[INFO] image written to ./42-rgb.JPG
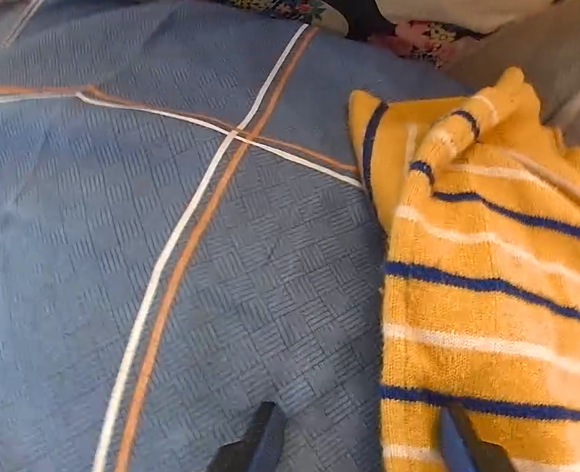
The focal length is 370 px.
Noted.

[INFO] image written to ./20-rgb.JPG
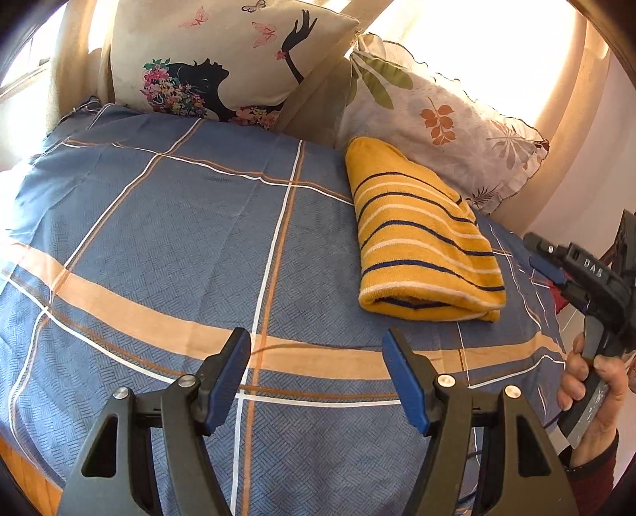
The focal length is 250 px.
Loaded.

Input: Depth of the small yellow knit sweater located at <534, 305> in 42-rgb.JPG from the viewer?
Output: Roughly 11.7 cm from the viewpoint.
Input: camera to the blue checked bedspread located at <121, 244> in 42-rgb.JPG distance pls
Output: The camera is 13.3 cm from the blue checked bedspread located at <121, 244> in 42-rgb.JPG.
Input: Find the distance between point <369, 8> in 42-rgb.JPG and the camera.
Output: Looks like 21.4 cm.
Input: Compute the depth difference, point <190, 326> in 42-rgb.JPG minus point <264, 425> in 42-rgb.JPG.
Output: Something like 2.6 cm.
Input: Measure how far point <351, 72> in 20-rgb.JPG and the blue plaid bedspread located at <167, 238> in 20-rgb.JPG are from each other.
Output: Straight line: 36.6 cm.
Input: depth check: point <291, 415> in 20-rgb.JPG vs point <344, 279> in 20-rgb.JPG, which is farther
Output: Point <344, 279> in 20-rgb.JPG lies farther out.
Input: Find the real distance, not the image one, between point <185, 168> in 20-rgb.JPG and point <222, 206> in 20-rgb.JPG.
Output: Best guess: 8.6 cm.
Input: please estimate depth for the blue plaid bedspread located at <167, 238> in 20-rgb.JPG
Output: Around 18.6 cm.
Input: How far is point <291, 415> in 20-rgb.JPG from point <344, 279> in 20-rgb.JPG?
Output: It comes to 13.0 cm.
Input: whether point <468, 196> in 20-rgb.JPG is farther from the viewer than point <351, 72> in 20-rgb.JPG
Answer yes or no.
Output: yes
